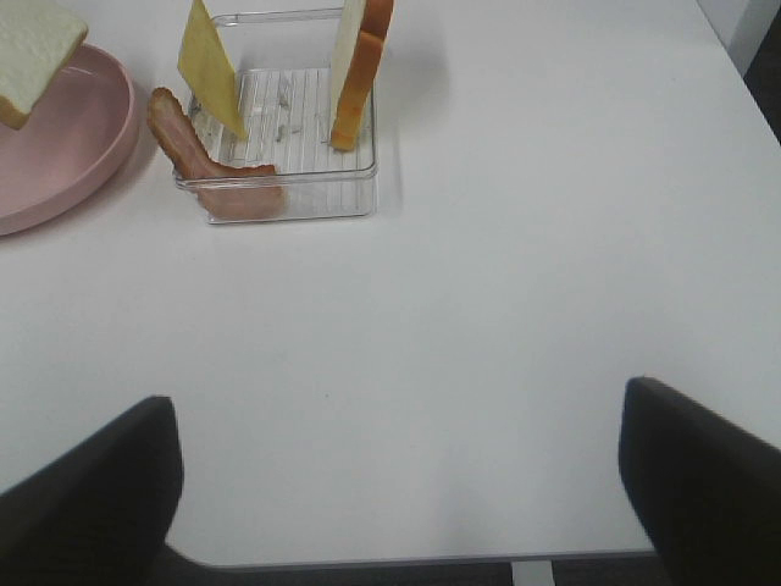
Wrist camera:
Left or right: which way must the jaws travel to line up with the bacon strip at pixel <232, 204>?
left

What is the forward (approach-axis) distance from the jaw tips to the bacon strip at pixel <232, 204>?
approximately 31.1 cm

